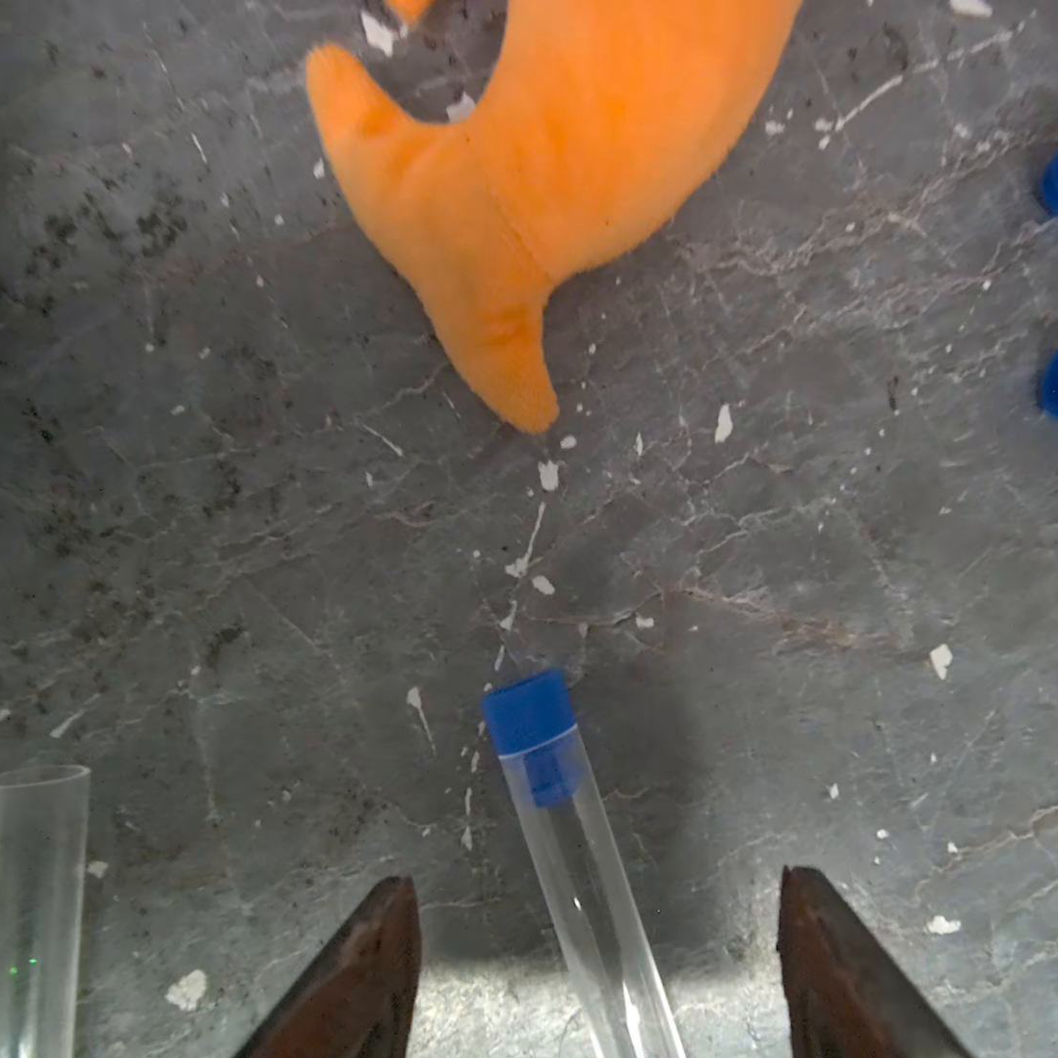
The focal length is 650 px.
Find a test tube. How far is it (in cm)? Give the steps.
Location: (531, 708)
Edge pixels: (557, 937), (637, 911)
Span in the image = sqrt((637 - 557)^2 + (937 - 911)^2) = 84 px
True span: about 1.6 cm
Depth = focal length * true span / span in the image = 650 * 1.6 / 84 = 12.4 cm
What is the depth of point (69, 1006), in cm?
12.0
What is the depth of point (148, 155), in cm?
13.3
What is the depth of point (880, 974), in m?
0.072
